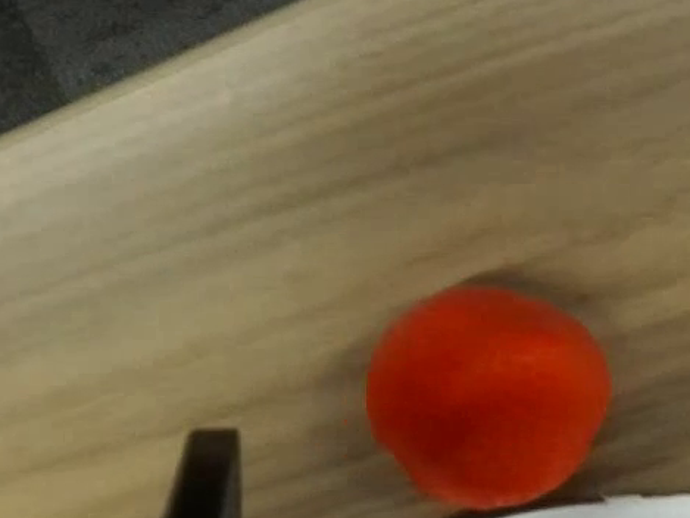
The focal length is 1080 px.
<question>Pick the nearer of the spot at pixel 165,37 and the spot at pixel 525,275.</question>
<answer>the spot at pixel 525,275</answer>
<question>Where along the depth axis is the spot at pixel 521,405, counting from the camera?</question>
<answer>7.5 inches</answer>
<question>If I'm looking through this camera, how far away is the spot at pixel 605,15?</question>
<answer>8.5 inches</answer>
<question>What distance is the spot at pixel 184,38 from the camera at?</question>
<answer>50.0 inches</answer>
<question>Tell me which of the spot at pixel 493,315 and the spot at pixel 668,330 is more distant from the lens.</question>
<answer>the spot at pixel 668,330</answer>
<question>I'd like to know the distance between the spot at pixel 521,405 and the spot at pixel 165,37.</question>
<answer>45.0 inches</answer>
